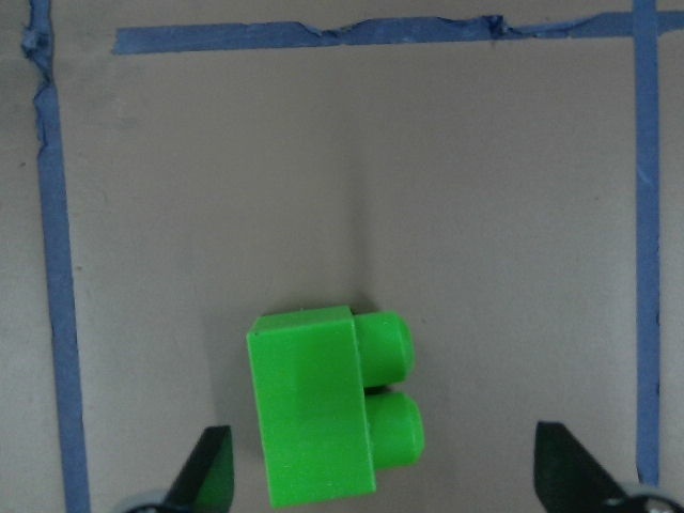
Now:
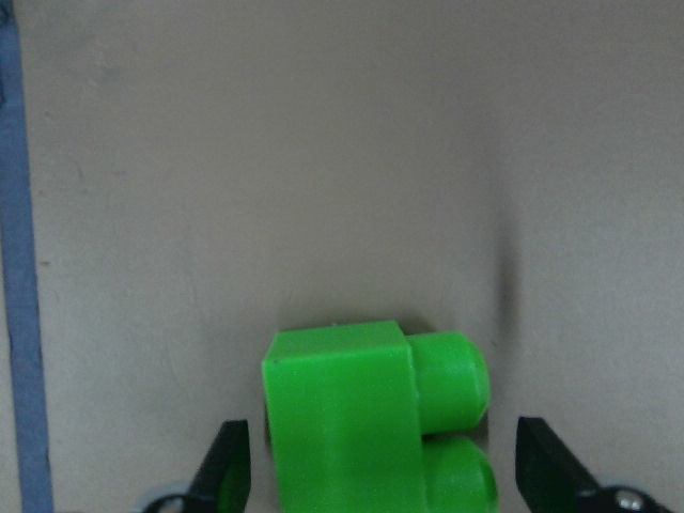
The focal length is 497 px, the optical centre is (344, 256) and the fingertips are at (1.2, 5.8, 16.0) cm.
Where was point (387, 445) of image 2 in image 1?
[339, 393]
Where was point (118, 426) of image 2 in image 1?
[137, 393]
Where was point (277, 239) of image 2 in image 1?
[257, 246]
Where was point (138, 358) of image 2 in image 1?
[152, 339]
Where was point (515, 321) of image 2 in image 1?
[439, 303]
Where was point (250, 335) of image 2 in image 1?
[238, 318]
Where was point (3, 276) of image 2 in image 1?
[46, 278]
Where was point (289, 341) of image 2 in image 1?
[267, 321]
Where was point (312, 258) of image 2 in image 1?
[284, 259]
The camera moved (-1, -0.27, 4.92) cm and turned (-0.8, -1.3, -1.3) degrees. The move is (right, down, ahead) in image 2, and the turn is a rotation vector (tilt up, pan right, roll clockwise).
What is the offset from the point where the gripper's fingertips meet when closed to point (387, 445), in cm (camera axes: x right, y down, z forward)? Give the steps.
Match in image 1: (339, 393)
Lens distortion: small
Without the rotation = (339, 393) rotated by (0.8, 1.3, 1.3) degrees = (347, 386)
Disparity in y = 386 - 445 = -59 px
Pixels from centre = 386 - 256 = 130 px
Depth = (focal length * move down - pixels from centre * move ahead) / disparity = (497 * (-0.27) - 130 * 4.92) / (-59) = (-134.19 - 639.6) / (-59) = -773.79 / (-59) = 13.1 cm
Right of the camera = (x - centre x) * depth / focal length = (387 - 344) * 13.1 / 497 = 1.1 cm
Down from the camera = (y - centre y) * depth / focal length = (445 - 256) * 13.1 / 497 = 5.0 cm
From the fingertips = (right, down, depth) - fingertips = (1.1, 5.0, 13.1) - (1.2, 5.8, 16.0) = (-0.1, -0.8, -2.9) cm
Would closing now pinch that exact spot? maybe
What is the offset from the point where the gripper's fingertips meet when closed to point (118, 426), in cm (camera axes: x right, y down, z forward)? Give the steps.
Match in image 1: (137, 393)
Lens distortion: small
Without the rotation = (137, 393) rotated by (0.8, 1.3, 1.3) degrees = (148, 380)
Disparity in y = 380 - 426 = -46 px
Pixels from centre = 380 - 256 = 124 px
Depth = (focal length * move down - pixels from centre * move ahead) / disparity = (497 * (-0.27) - 124 * 4.92) / (-46) = (-134.19 - 610.08) / (-46) = -744.27 / (-46) = 16.2 cm
Right of the camera = (x - centre x) * depth / focal length = (118 - 344) * 16.2 / 497 = -7.4 cm
Down from the camera = (y - centre y) * depth / focal length = (426 - 256) * 16.2 / 497 = 5.5 cm
From the fingertips = (right, down, depth) - fingertips = (-7.4, 5.5, 16.2) - (1.2, 5.8, 16.0) = (-8.6, -0.3, 0.2) cm
Would closing now pinch that exact spot? no
